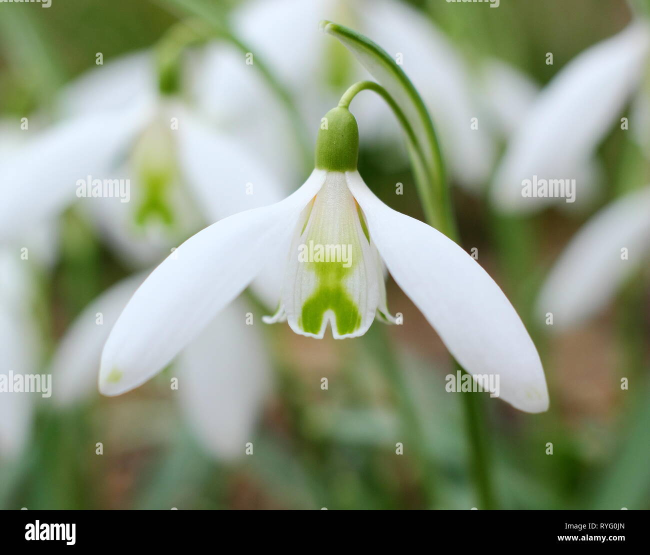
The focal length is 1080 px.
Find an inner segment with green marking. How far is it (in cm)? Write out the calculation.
Location: (333, 263)
Edge pixels: (334, 335), (335, 172)
Size in pixels = sqrt((335 - 334)^2 + (335 - 172)^2) = 163 px
Physical size: about 1.3 cm
Depth = focal length * physical size / size in pixels = 1080 * 1.3 / 163 = 8.6 cm
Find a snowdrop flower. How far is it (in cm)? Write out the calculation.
Location: (327, 281)
Edge pixels: (151, 274), (496, 284)
Size in pixels = sqrt((496 - 151)^2 + (284 - 274)^2) = 345 px
Physical size: about 2.6 cm
Depth = focal length * physical size / size in pixels = 1080 * 2.6 / 345 = 8.1 cm
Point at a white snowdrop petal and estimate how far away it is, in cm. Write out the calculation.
Location: (456, 300)
Edge pixels: (347, 173), (546, 407)
Size in pixels = sqrt((546 - 347)^2 + (407 - 173)^2) = 307 px
Physical size: about 2.3 cm
Depth = focal length * physical size / size in pixels = 1080 * 2.3 / 307 = 8.1 cm
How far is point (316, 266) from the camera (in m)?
0.09
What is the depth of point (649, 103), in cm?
12.7
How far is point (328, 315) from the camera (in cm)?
8.7
